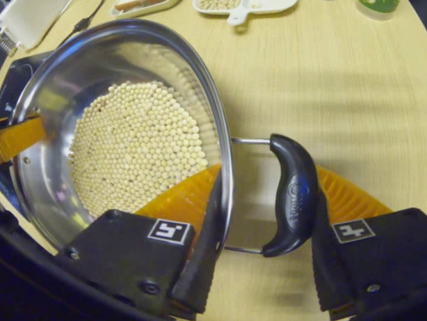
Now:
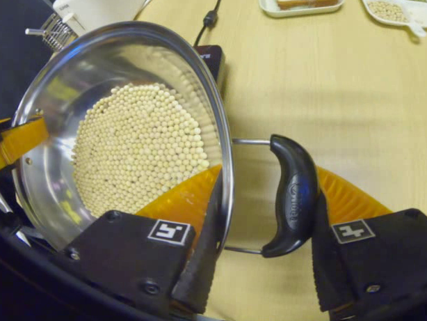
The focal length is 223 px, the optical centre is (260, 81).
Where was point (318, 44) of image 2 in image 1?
hidden
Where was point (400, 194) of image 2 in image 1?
hidden
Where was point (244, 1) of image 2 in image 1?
[112, 7]
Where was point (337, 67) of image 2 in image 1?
hidden
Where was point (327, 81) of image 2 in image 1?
hidden
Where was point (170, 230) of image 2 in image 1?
on the gripper
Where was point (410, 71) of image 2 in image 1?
[210, 68]
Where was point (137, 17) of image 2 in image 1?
[53, 25]
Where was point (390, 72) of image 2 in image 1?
hidden
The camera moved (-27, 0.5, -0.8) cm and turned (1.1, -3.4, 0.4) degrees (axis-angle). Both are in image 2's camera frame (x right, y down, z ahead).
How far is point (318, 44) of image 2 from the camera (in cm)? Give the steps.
Match in image 1: hidden, so can't triangulate
Depth ≈ 33.4 cm
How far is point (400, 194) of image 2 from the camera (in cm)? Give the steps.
Match in image 1: hidden, so can't triangulate
Depth ≈ 19.3 cm
